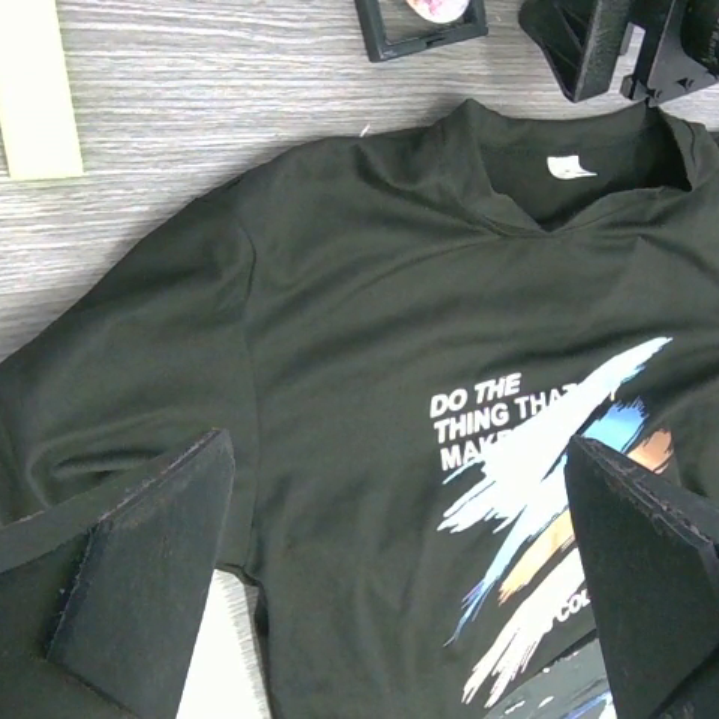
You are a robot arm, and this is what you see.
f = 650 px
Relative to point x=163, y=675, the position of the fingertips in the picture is higher.
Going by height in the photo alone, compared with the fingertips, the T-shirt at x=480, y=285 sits higher.
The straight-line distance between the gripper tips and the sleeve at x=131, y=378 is 156 mm.
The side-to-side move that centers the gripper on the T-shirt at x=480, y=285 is 46 mm right.
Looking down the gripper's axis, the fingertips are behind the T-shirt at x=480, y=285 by 194 mm.
